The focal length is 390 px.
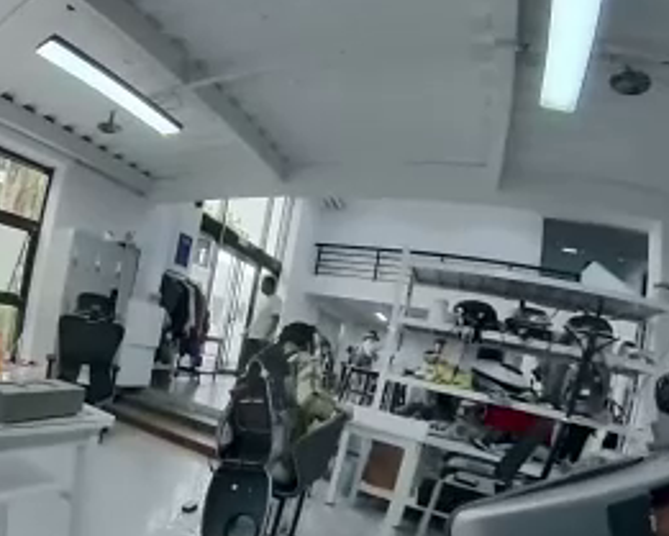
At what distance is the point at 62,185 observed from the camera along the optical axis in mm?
3585

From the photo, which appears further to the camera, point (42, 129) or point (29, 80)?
point (42, 129)

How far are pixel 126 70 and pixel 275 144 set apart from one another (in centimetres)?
150.8

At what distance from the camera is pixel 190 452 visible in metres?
2.911

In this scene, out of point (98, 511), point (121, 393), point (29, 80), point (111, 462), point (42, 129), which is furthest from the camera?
point (121, 393)

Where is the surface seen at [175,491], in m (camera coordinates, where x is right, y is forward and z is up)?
(-0.980, 2.059, -1.427)

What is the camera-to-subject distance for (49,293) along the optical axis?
313.1 cm

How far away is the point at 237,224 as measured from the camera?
18.040 feet

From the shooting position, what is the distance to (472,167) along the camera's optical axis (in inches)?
143.43

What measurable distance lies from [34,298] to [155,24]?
296.2cm

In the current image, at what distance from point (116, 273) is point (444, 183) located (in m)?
3.389

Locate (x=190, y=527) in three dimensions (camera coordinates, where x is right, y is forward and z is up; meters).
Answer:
(-0.712, 1.649, -1.372)

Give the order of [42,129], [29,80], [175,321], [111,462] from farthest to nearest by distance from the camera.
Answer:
[175,321] > [42,129] > [29,80] > [111,462]

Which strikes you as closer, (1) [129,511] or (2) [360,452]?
(1) [129,511]

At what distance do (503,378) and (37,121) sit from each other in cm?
463.6

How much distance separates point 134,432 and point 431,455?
266.3 centimetres

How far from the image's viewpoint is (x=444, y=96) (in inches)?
110.47

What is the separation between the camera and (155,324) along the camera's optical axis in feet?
13.946

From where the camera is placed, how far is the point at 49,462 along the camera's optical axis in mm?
1842

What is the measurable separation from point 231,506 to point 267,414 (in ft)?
1.446

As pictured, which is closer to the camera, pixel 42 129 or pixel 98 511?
pixel 98 511

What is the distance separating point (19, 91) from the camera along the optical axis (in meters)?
2.746

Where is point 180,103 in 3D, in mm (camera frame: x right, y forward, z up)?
(-1212, 3145, 1451)
